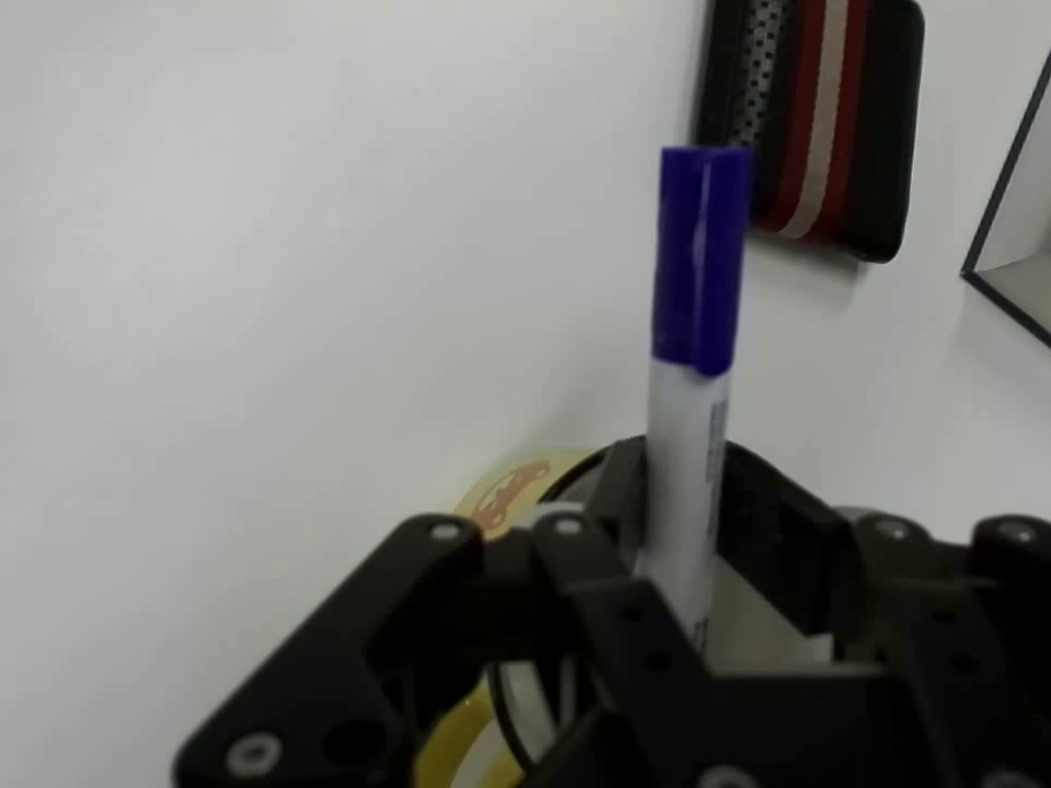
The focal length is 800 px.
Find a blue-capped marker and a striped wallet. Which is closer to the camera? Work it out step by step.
Blue-capped marker: at (705, 173), depth ≈ 12.7 cm
Striped wallet: at (812, 69), depth ≈ 29.1 cm
Comparison: 12.7 < 29.1
Answer: blue-capped marker
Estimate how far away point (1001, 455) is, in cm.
34.7
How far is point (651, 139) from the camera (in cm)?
29.5
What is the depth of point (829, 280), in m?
0.319
